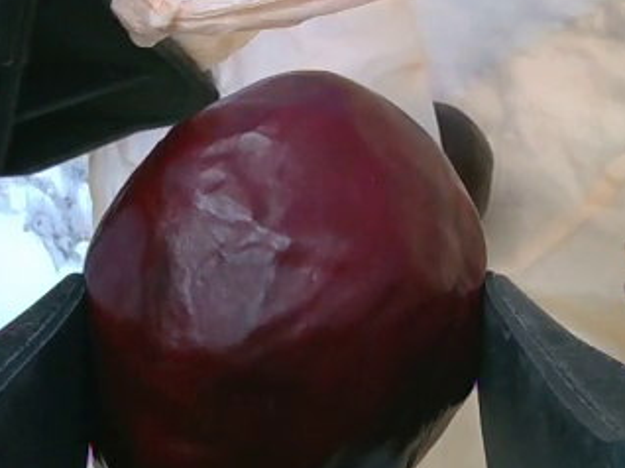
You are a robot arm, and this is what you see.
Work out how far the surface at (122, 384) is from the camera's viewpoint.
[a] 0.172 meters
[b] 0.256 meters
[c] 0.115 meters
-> c
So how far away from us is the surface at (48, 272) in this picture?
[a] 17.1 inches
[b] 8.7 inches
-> a
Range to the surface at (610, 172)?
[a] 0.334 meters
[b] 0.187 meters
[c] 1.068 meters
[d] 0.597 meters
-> a
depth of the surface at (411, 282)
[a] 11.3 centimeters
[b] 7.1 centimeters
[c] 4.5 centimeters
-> a
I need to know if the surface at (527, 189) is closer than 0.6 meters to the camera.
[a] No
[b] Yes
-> b
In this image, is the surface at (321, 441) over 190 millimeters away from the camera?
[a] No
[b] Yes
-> a
